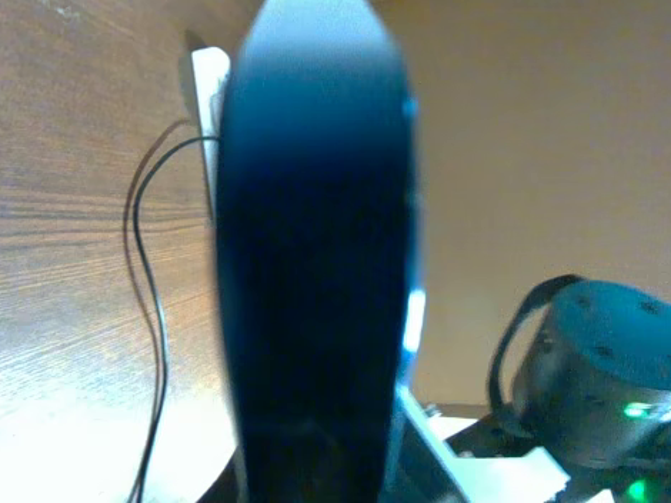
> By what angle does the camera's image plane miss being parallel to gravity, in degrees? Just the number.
13
